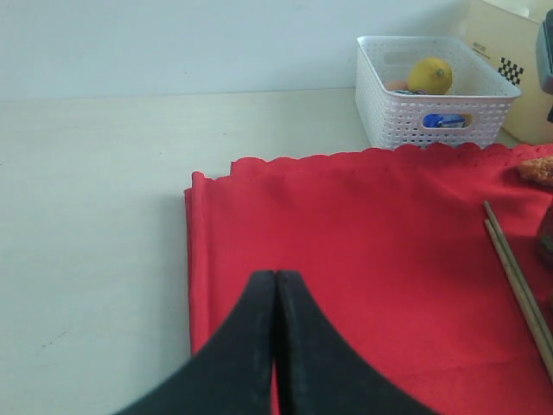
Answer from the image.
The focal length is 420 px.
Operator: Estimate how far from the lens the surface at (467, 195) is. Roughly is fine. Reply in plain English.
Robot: Roughly 44 cm from the viewpoint.
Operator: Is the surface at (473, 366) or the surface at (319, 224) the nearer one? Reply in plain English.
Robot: The surface at (473, 366), by the look of it.
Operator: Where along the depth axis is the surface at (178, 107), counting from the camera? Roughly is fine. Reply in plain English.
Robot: That's 62 cm.
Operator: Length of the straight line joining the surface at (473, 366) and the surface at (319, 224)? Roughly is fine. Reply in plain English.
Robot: About 17 cm, straight-line.
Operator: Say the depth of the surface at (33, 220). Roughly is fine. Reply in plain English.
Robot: It's 41 cm away.
